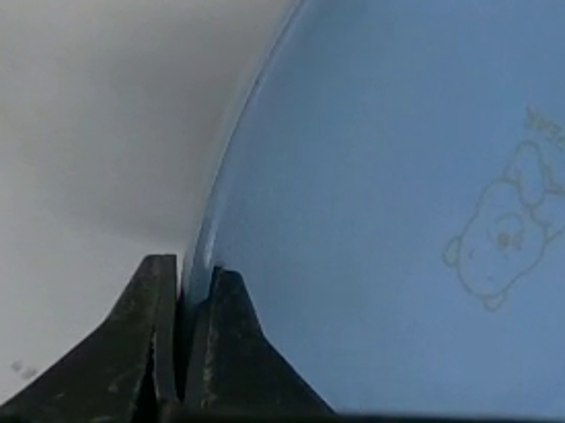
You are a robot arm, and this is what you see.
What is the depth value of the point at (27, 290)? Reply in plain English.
The point at (27, 290) is at a depth of 25.8 centimetres.

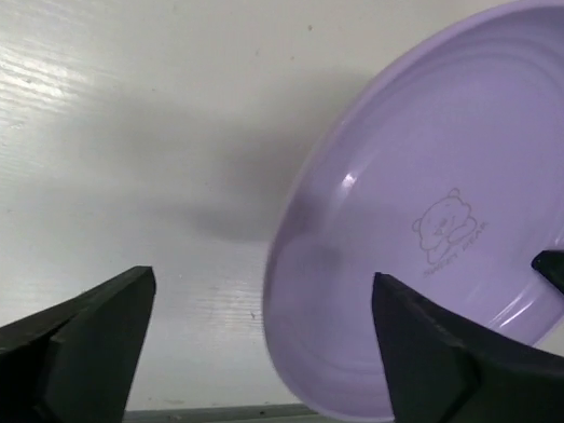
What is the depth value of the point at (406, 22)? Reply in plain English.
The point at (406, 22) is at a depth of 31.2 centimetres.

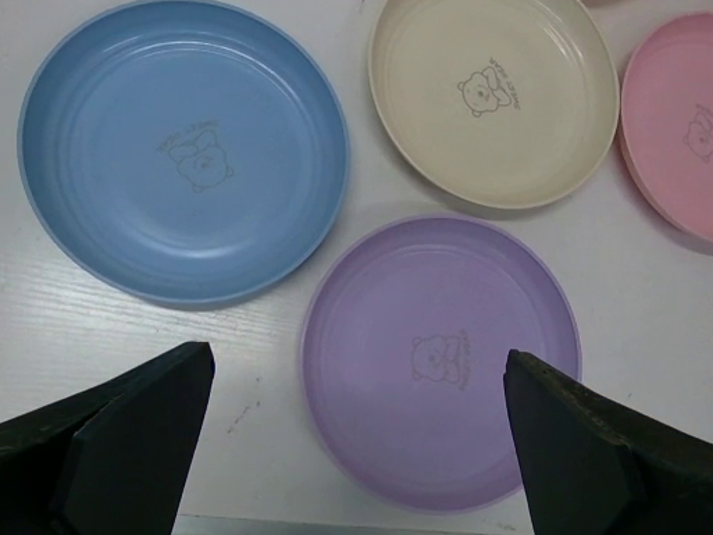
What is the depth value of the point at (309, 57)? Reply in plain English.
The point at (309, 57) is at a depth of 37.2 centimetres.

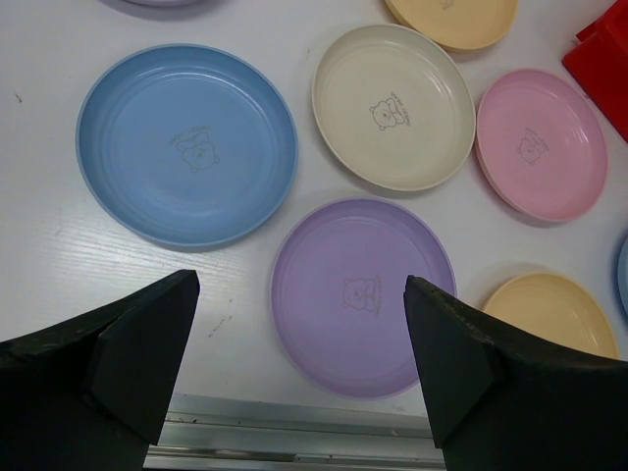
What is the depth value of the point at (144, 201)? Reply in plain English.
The point at (144, 201) is at a depth of 35.6 centimetres.

